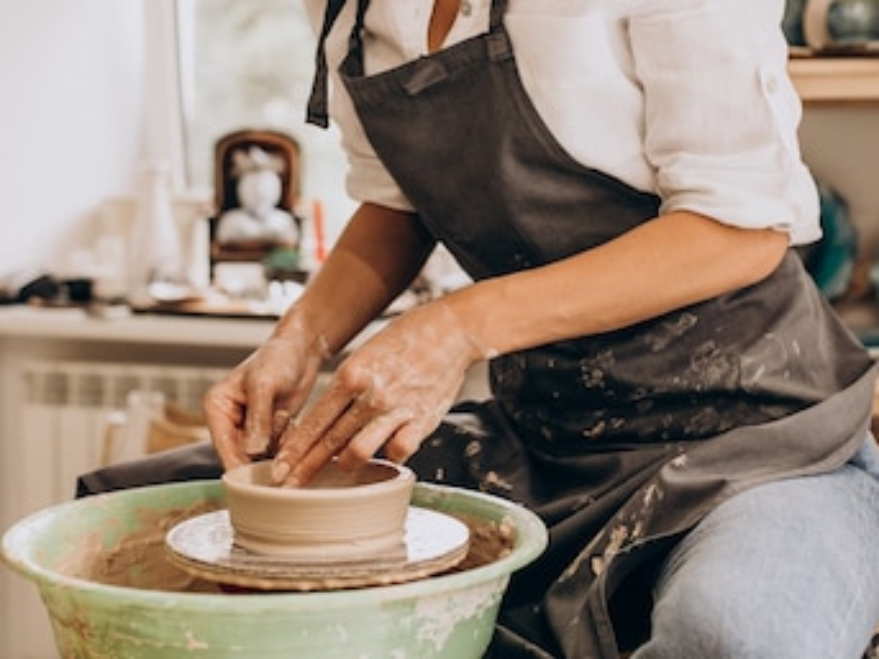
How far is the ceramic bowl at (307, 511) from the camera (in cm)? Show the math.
Edges: (225, 503), (411, 503)
True size ≈ 14.8 cm
Size in the image = 411 − 225 = 186 px
Focal length ≈ 1570 px
Depth = focal length × true size ÷ size in the image = 1570 × 14.8 ÷ 186 = 124.9 cm
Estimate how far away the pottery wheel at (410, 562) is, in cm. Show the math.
Edges: (165, 548), (471, 544)
True size ≈ 24.1 cm
Size in the image = √((471 − 165)² + (548 − 544)²) = 306 px
Depth = focal length × true size ÷ size in the image = 1570 × 24.1 ÷ 306 = 123.7 cm
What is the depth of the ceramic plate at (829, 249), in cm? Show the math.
Edges: (816, 177), (831, 302)
True size ≈ 21.7 cm
Size in the image = √((831 − 816)² + (302 − 177)²) = 126 px
Depth = focal length × true size ÷ size in the image = 1570 × 21.7 ÷ 126 = 270.4 cm
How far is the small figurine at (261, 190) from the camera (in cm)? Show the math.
Edges: (255, 145), (254, 248)
True size ≈ 21.7 cm
Size in the image = √((255 − 254)² + (248 − 145)²) = 103 px
Depth = focal length × true size ÷ size in the image = 1570 × 21.7 ÷ 103 = 330.8 cm
